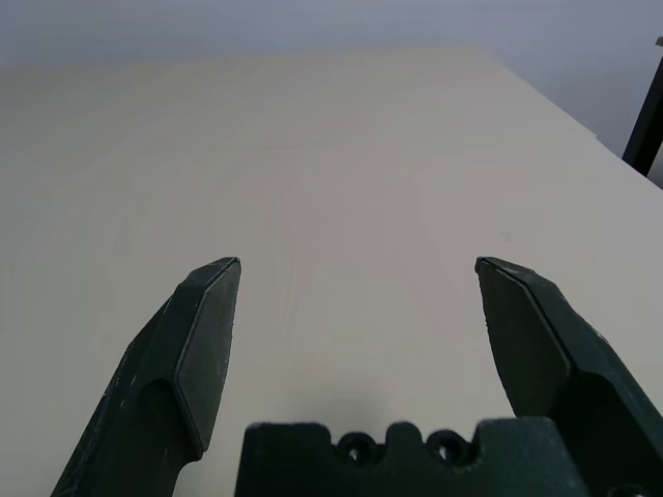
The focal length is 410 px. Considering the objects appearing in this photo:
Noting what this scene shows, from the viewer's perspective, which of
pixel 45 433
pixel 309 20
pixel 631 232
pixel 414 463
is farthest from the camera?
pixel 309 20

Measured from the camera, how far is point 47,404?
192mm

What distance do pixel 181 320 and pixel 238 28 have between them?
75.1 cm

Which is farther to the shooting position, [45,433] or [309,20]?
[309,20]

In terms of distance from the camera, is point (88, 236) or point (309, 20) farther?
point (309, 20)

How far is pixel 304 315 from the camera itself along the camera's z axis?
0.741 ft

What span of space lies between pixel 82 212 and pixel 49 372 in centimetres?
17.9

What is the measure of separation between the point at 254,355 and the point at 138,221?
0.597 feet

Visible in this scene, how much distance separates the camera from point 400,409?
174 mm

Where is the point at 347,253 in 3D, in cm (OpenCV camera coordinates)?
(1.5, 0.3, 26.7)

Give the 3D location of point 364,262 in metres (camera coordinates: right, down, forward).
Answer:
(0.025, 0.008, 0.259)

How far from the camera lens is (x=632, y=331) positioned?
19.3 cm

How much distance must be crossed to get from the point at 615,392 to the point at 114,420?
0.283ft

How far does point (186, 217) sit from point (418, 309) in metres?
0.20

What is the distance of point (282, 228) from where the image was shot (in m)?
0.30

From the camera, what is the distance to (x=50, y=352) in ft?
0.72

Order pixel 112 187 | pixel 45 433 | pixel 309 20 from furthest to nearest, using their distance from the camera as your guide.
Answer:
pixel 309 20, pixel 112 187, pixel 45 433

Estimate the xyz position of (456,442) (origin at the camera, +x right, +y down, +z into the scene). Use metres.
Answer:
(0.020, 0.029, 0.060)

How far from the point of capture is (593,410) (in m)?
0.08

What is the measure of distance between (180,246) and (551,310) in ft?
0.83

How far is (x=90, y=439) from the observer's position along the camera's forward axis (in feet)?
0.21

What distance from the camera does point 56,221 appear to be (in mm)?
338
